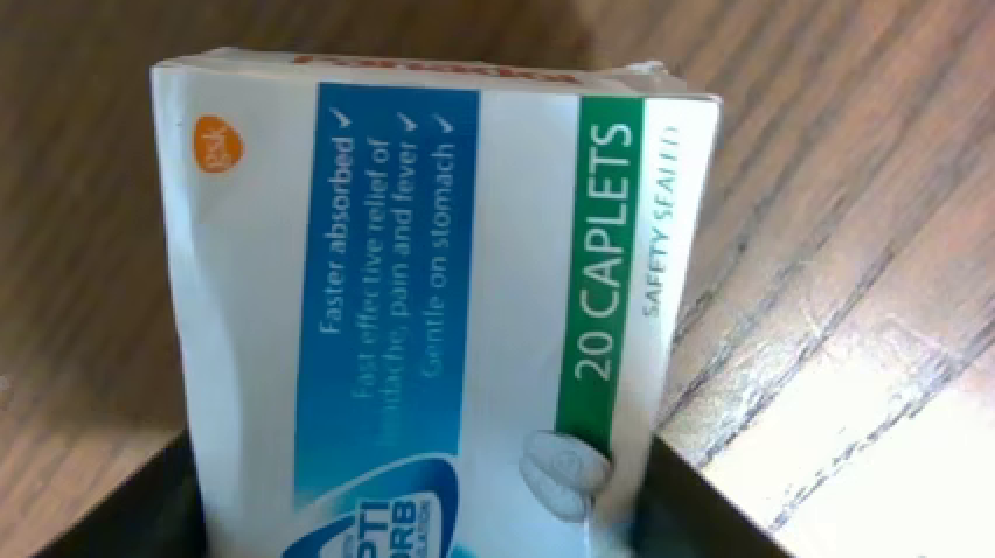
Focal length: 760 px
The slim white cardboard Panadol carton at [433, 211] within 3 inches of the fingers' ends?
Yes
